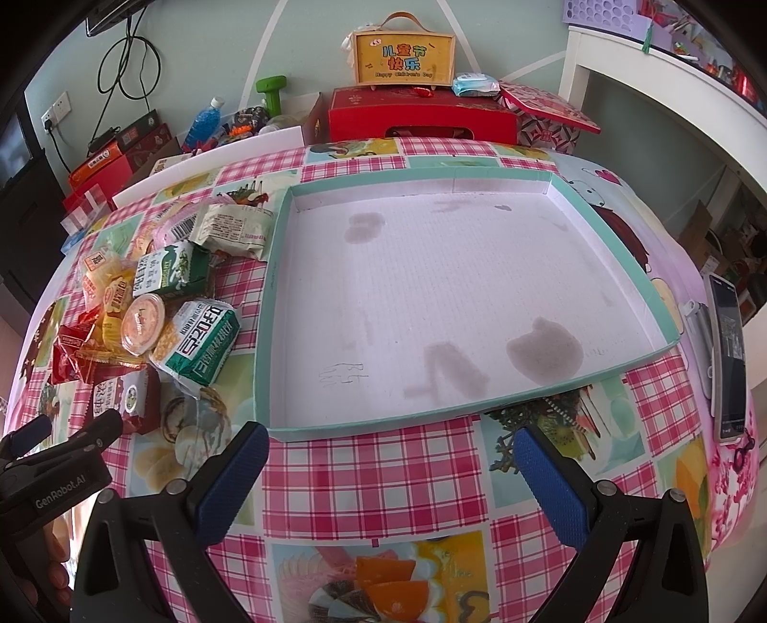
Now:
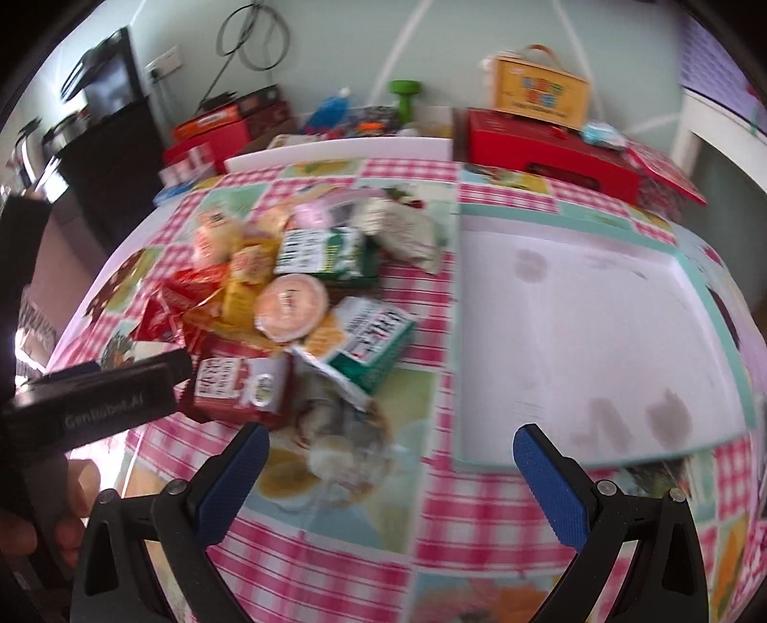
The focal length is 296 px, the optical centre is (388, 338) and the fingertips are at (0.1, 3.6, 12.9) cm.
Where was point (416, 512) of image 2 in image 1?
[258, 485]
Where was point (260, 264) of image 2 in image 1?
[122, 293]
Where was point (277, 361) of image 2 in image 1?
[139, 372]
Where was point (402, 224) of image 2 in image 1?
[233, 223]
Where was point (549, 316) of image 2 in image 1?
[378, 271]
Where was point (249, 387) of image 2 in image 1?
[123, 399]
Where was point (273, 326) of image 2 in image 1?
[132, 343]
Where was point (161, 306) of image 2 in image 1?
[62, 350]
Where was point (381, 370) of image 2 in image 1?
[207, 361]
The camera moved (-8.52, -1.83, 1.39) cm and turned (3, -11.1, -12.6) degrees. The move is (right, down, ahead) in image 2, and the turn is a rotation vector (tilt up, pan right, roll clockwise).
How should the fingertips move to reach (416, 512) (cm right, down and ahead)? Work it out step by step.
Same point in image 1: (258, 485)
Lens distortion: too large to triangulate
Depth by eye ≈ 14.9 cm
Right of the camera ≈ 1.6 cm
Down from the camera ≈ 10.0 cm
Offset = (right, down, depth) − fingertips = (1.6, 10.0, 14.9) − (0.1, 3.6, 12.9) = (1.5, 6.4, 2.0) cm
Is that point where the fingertips would close? no
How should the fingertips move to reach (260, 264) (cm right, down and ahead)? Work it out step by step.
Same point in image 1: (122, 293)
Lens distortion: too large to triangulate
Depth by eye ≈ 21.1 cm
Right of the camera ≈ -10.1 cm
Down from the camera ≈ -5.8 cm
Offset = (right, down, depth) − fingertips = (-10.1, -5.8, 21.1) − (0.1, 3.6, 12.9) = (-10.2, -9.4, 8.2) cm
Is that point where the fingertips would close? no
